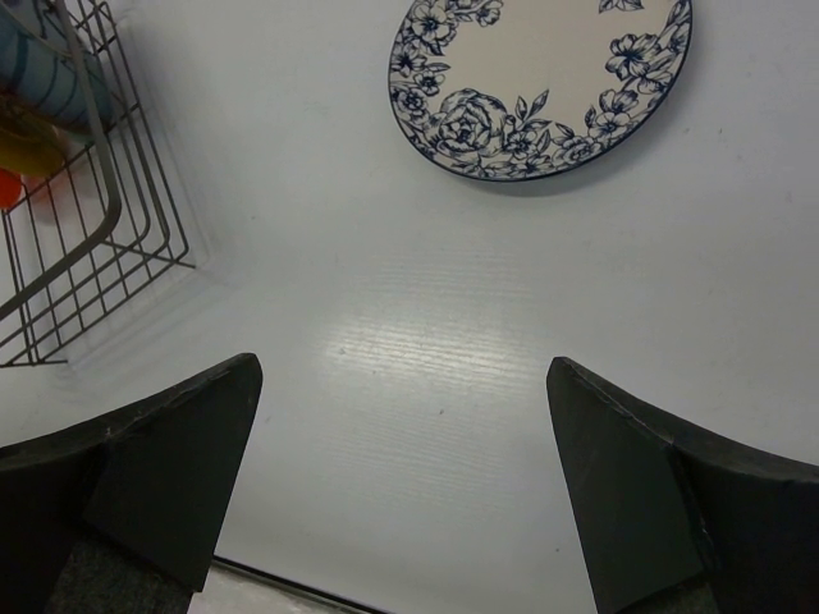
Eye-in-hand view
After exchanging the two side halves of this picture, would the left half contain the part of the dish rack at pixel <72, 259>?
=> no
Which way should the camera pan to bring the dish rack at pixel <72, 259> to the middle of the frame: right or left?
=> left
